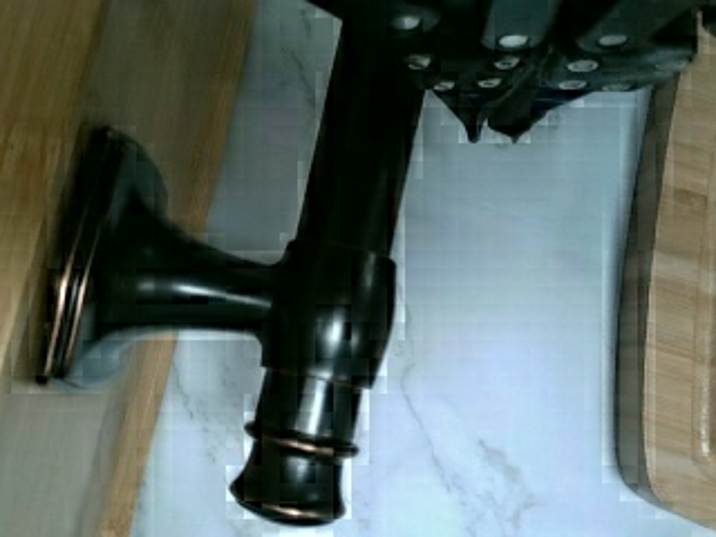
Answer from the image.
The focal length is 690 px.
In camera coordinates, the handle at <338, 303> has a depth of thirteen centimetres.
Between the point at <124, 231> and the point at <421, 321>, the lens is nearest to the point at <124, 231>.
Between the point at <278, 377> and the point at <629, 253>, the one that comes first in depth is the point at <278, 377>.
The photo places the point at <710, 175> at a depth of twenty-two centimetres.
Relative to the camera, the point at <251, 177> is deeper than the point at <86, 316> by twelve centimetres.
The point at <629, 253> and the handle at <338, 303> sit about fourteen centimetres from each other.
